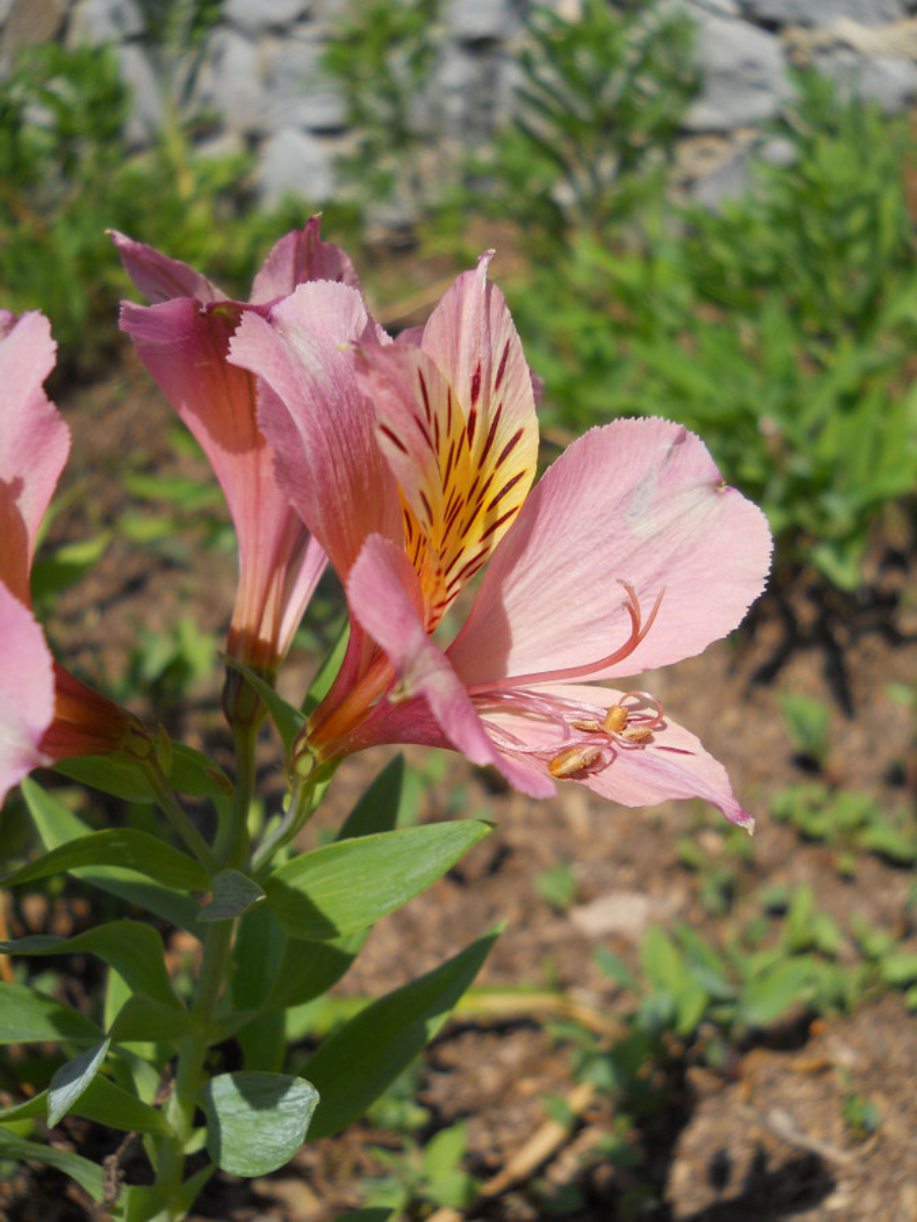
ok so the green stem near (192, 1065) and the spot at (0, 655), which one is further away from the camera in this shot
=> green stem near (192, 1065)
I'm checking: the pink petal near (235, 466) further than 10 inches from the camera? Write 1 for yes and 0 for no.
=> 0
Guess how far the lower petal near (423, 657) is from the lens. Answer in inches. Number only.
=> 4.7
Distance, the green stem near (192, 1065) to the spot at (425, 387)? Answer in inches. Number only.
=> 3.2
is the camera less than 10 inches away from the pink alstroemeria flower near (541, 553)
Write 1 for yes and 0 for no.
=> 1
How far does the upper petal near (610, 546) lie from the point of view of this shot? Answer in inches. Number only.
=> 5.7
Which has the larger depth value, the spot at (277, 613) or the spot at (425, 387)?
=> spot at (277, 613)
